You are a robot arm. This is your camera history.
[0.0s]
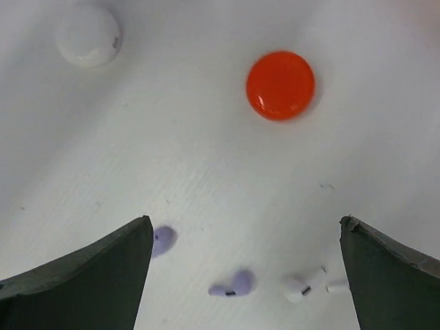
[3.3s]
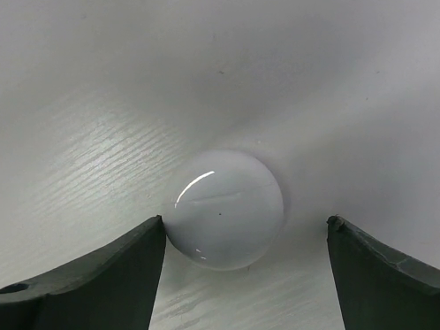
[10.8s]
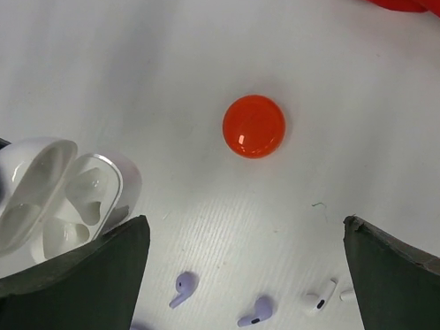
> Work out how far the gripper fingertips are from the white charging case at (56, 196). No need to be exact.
3 inches
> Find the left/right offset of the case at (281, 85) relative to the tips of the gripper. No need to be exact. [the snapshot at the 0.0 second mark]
1 inch right
